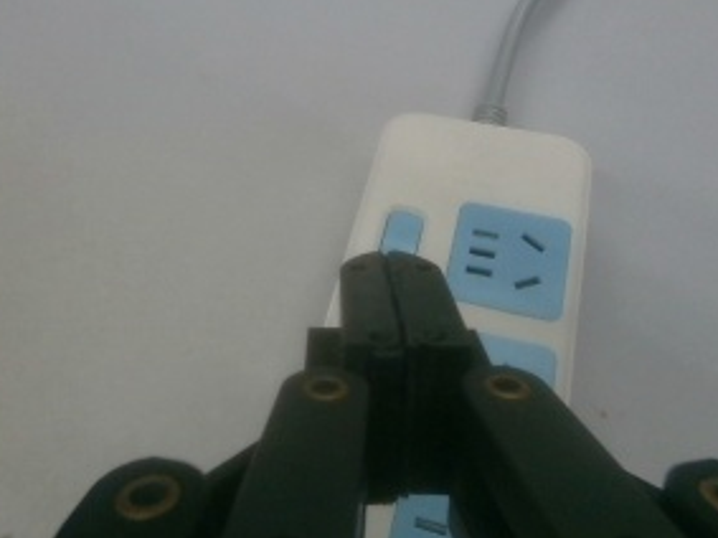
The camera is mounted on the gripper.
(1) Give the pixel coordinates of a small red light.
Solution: no small red light in this image
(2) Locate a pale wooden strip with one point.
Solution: not in this picture
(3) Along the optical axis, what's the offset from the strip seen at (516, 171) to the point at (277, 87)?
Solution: approx. 2.2 in
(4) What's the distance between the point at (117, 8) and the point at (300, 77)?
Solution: approx. 4.1 in
